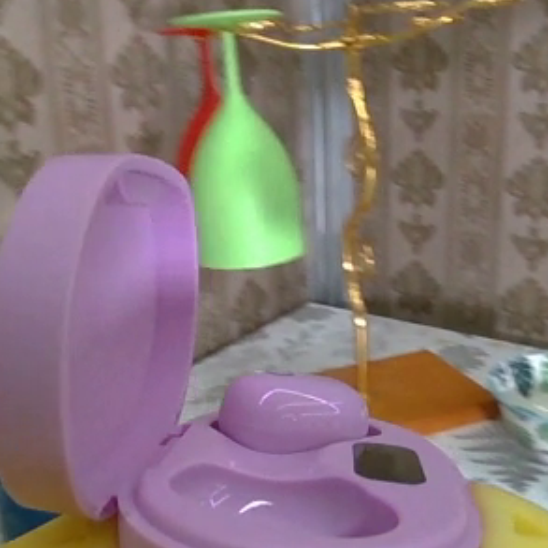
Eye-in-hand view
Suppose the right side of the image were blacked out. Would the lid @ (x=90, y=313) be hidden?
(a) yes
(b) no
b
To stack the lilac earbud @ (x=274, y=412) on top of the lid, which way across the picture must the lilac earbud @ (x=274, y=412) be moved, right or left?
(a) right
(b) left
b
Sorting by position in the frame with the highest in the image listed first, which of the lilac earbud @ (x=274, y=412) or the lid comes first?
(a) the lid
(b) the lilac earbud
a
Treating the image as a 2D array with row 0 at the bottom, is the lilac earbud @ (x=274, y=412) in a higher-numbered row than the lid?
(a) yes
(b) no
b
